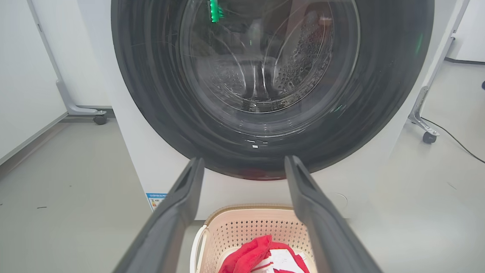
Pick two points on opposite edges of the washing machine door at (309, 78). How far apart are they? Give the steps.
True size ≈ 46.7 cm
Endpoints: (123, 78), (417, 78)
Size in the image = 417 - 123 = 294 px
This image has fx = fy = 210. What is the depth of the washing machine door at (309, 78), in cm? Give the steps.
Distance from the camera = focal length · true size / size in the image = 210 · 46.7 / 294 = 33.4 cm
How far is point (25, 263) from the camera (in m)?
0.490
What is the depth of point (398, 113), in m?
0.403
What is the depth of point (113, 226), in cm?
58.5
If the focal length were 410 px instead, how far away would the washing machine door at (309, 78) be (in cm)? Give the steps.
Distance from the camera = focal length · true size / size in the image = 410 · 46.7 / 294 = 65.1 cm
